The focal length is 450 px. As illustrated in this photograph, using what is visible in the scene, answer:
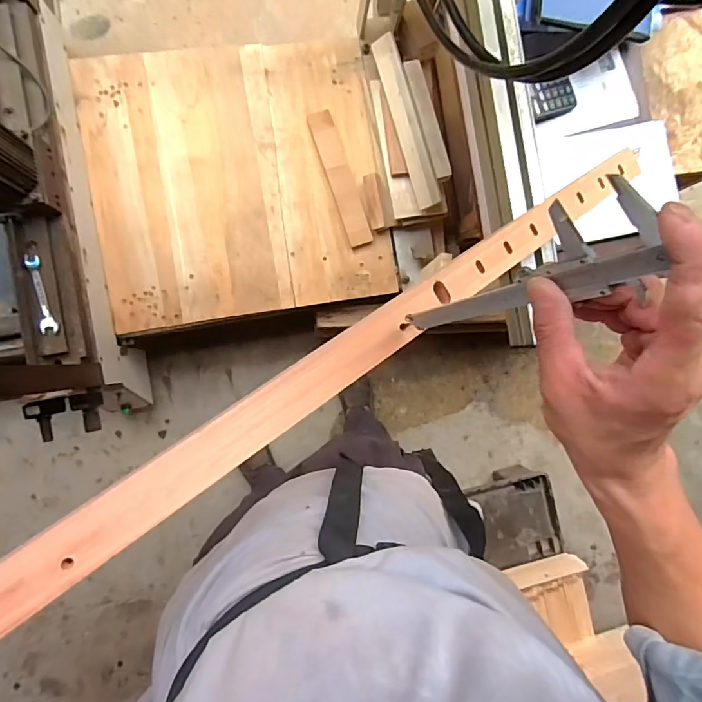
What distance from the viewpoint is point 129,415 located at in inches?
54.20

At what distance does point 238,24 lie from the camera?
4.748 feet

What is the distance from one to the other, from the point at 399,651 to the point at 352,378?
8.21 inches

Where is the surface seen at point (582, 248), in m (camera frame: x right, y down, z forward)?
(0.123, -0.054, 0.240)

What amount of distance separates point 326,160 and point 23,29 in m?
0.70

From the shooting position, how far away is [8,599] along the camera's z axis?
29.6 centimetres

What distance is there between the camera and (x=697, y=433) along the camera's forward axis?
169.4cm

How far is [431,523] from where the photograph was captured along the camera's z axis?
18.37 inches

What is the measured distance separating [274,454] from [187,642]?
1020 mm

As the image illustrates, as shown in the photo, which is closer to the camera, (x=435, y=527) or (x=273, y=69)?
(x=435, y=527)

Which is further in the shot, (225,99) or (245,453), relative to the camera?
(225,99)

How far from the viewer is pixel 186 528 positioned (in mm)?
1421

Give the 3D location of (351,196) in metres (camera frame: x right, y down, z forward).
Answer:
(0.001, -0.406, 1.188)

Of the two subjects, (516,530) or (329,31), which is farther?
(329,31)

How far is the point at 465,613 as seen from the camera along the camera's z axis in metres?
0.32

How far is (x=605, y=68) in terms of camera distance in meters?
0.95

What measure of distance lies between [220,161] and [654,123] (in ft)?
3.23

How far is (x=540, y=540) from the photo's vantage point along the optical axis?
1.35 m

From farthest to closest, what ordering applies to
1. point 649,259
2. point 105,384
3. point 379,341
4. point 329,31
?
point 329,31, point 105,384, point 379,341, point 649,259

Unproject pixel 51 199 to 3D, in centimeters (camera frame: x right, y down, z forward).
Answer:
(-62.5, -31.6, 94.5)

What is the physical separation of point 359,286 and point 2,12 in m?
0.96

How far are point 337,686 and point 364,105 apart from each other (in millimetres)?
1258

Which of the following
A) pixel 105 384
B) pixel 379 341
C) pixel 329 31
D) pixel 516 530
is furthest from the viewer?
pixel 329 31
